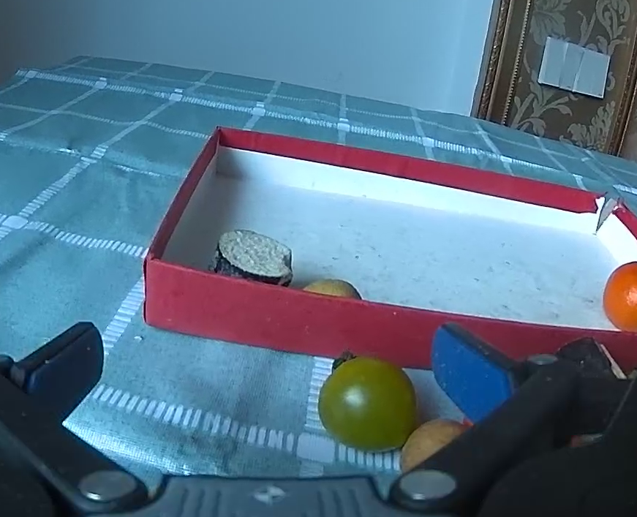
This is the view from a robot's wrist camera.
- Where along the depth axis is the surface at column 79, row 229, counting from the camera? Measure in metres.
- About 0.282 metres from the camera.
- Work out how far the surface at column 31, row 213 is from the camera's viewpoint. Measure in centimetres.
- About 28.4 centimetres.
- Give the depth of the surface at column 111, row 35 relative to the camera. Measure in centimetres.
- It's about 79.5 centimetres away.
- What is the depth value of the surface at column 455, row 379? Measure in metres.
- It's about 0.136 metres away.
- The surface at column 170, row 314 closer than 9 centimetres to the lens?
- No
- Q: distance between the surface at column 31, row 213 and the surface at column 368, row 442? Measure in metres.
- I get 0.228 metres.
